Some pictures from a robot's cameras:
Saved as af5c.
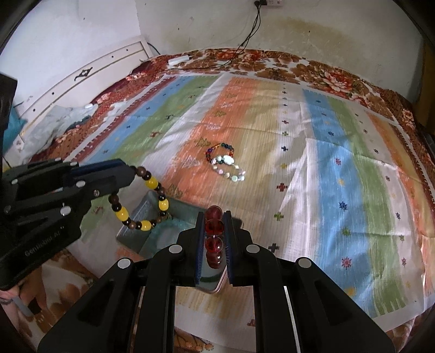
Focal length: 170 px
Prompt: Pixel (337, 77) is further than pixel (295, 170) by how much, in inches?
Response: 11.8 in.

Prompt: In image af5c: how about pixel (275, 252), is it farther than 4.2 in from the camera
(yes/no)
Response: Yes.

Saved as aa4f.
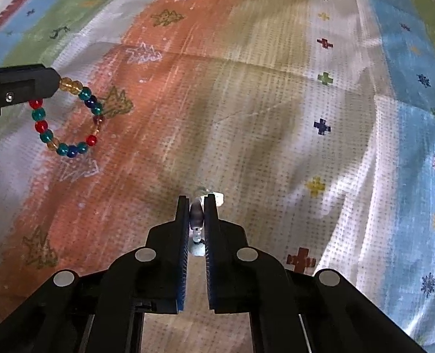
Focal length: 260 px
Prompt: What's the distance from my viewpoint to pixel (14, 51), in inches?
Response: 10.2 in.

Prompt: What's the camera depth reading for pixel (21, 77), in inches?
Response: 3.9 in.

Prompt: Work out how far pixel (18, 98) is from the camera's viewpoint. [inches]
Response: 3.9 in.

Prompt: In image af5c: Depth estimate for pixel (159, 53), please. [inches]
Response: 40.0 in.

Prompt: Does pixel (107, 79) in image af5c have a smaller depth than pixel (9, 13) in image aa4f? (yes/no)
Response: No.

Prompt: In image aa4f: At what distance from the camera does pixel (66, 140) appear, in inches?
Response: 8.3 in.

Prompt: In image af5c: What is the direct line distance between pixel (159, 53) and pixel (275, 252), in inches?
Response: 58.3 in.

